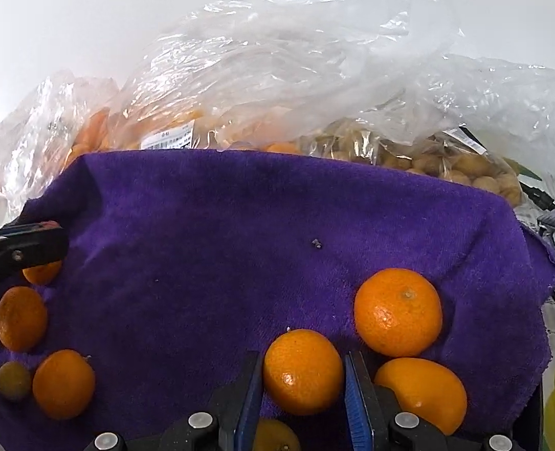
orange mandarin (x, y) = (302, 371)
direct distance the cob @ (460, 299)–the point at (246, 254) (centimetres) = Not visible
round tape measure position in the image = Not found
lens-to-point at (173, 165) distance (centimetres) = 21
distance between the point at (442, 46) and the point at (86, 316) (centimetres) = 27
